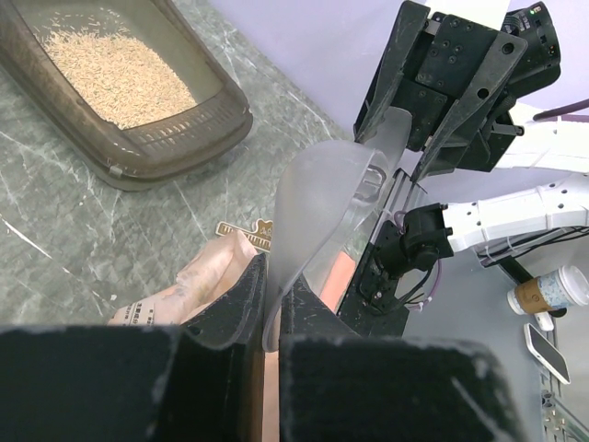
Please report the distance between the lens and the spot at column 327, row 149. About 6.3in.
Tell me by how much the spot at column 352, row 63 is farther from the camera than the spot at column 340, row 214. About 24.3in.
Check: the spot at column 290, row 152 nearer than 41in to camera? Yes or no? Yes.
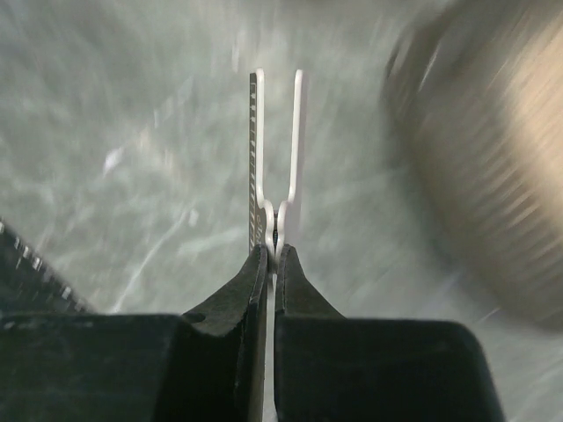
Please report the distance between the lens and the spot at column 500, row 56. About 11.2in.
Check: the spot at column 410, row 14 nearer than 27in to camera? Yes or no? Yes.
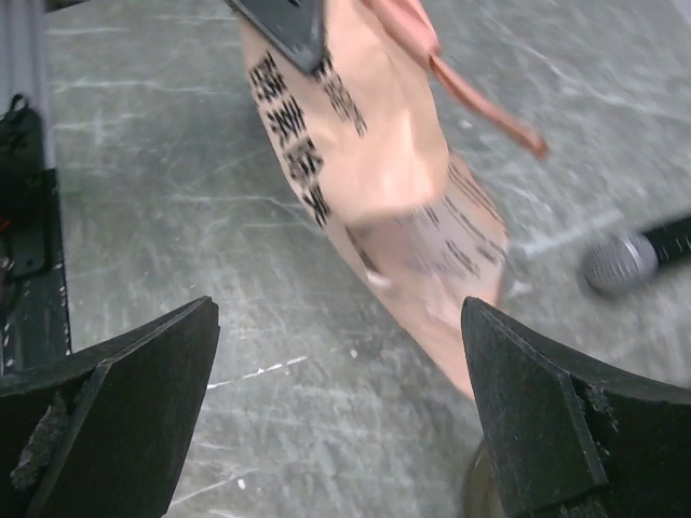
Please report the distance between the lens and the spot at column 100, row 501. About 3.3in.
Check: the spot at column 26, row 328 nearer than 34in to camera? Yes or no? Yes.
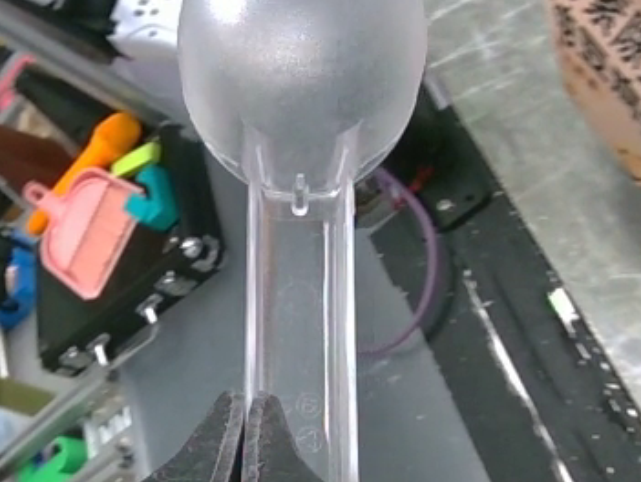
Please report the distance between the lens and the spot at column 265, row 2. About 5.9in.
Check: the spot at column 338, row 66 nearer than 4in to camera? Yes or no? No.
